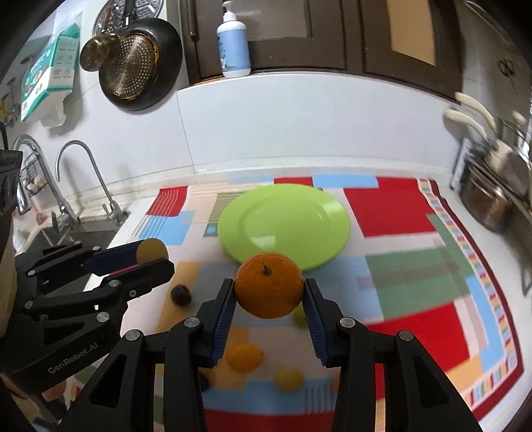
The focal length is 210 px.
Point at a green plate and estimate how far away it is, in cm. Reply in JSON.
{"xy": [300, 222], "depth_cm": 34.6}
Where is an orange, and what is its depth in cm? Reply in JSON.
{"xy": [268, 281], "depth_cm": 10.1}
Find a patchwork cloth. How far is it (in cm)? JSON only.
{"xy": [409, 267], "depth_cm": 25.8}
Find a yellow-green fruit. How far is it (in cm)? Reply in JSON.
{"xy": [289, 380], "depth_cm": 15.6}
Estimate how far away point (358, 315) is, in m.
0.22
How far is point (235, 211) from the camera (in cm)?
36.7
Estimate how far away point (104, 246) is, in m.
0.39
